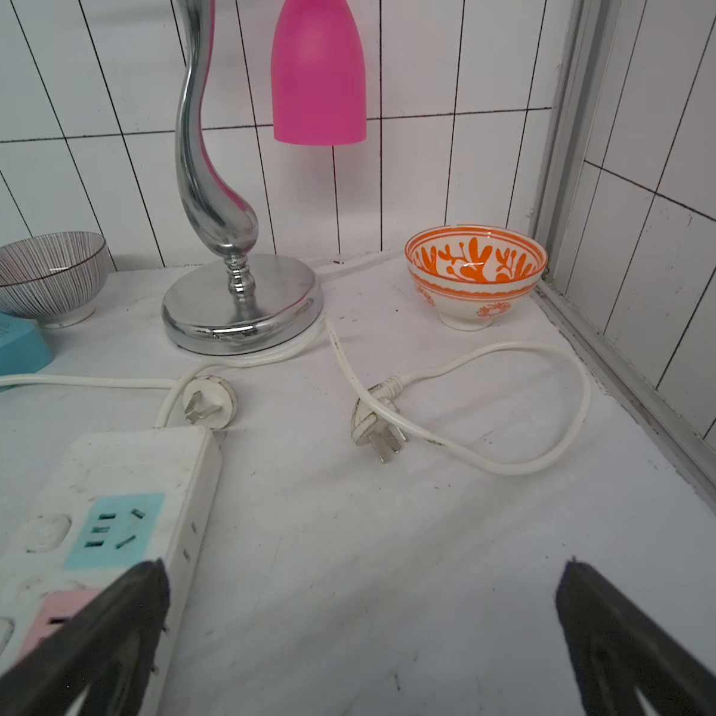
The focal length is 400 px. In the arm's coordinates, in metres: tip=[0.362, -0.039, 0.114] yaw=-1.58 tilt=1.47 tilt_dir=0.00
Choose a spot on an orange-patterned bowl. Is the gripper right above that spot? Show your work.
Orange-patterned bowl: pixel (475, 259)
Spot straight below the gripper: below the image
Error right in the image ≈ 0.099 m
Error up in the image ≈ 0.305 m
Image right, in the arm's axes = (cos(yaw), sin(yaw)) = (cos(-1.58), sin(-1.58)) = (-0.009, -1.000)
Image up, in the arm's axes = (-sin(yaw), cos(yaw)) = (1.000, -0.009)
Move = error right · image right + error up · image up = 0.099 · (-0.009, -1.000) + 0.305 · (1.000, -0.009) = (0.304, -0.102) m
Target = tip + move = (0.362, -0.039) + (0.304, -0.102) = (0.666, -0.141) m
Distance to move = √(0.304² + (-0.102)²) = 0.321 m
Lined up (within 0.02 m)? 0.321 ≥ 0.02, so no
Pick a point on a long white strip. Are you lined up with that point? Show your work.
Long white strip: pixel (129, 470)
Spot straight below the gripper: below the image
Error right in the image ≈ -0.129 m
Error up in the image ≈ 0.096 m
Image right, in the arm's axes = (cos(yaw), sin(yaw)) = (cos(-1.58), sin(-1.58)) = (-0.009, -1.000)
Image up, in the arm's axes = (-sin(yaw), cos(yaw)) = (1.000, -0.009)
Move = error right · image right + error up · image up = -0.129 · (-0.009, -1.000) + 0.096 · (1.000, -0.009) = (0.097, 0.128) m
Target = tip + move = (0.362, -0.039) + (0.097, 0.128) = (0.459, 0.089) m
Distance to move = √(0.097² + 0.128²) = 0.161 m
Lined up (within 0.02 m)? 0.161 ≥ 0.02, so no
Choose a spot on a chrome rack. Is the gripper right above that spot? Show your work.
Chrome rack: pixel (215, 203)
Spot straight below the gripper: below the image
Error right in the image ≈ -0.120 m
Error up in the image ≈ 0.276 m
Image right, in the arm's axes = (cos(yaw), sin(yaw)) = (cos(-1.58), sin(-1.58)) = (-0.009, -1.000)
Image up, in the arm's axes = (-sin(yaw), cos(yaw)) = (1.000, -0.009)
Move = error right · image right + error up · image up = -0.120 · (-0.009, -1.000) + 0.276 · (1.000, -0.009) = (0.277, 0.118) m
Target = tip + move = (0.362, -0.039) + (0.277, 0.118) = (0.639, 0.079) m
Distance to move = √(0.277² + 0.118²) = 0.301 m
Lined up (within 0.02 m)? 0.301 ≥ 0.02, so no
